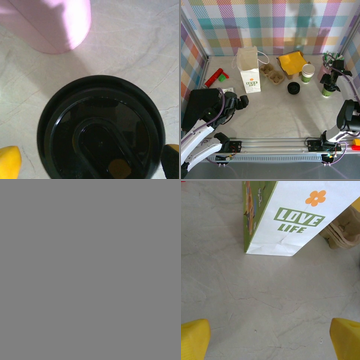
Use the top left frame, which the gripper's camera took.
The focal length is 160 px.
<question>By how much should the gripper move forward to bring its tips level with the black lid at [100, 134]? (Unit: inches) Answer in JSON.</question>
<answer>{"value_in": 0.6}</answer>
